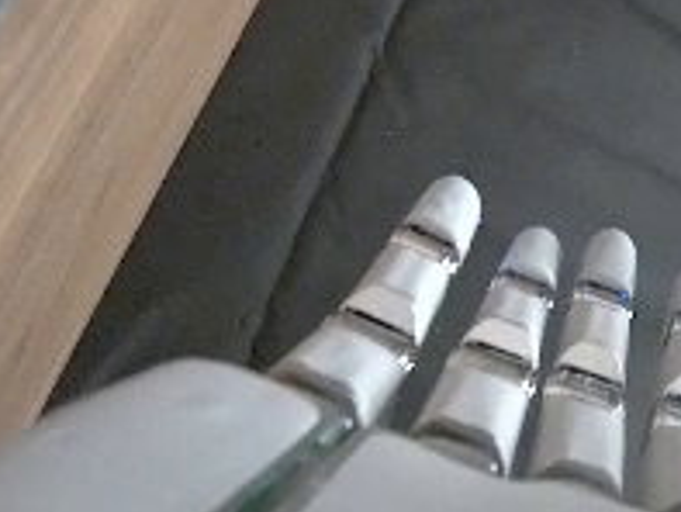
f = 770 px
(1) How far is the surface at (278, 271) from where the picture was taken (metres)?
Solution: roughly 0.537 m
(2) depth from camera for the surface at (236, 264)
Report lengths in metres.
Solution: roughly 0.537 m
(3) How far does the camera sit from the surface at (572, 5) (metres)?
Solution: roughly 0.524 m
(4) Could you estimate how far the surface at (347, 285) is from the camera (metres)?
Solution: roughly 0.535 m
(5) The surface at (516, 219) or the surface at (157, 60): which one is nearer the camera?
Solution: the surface at (157, 60)
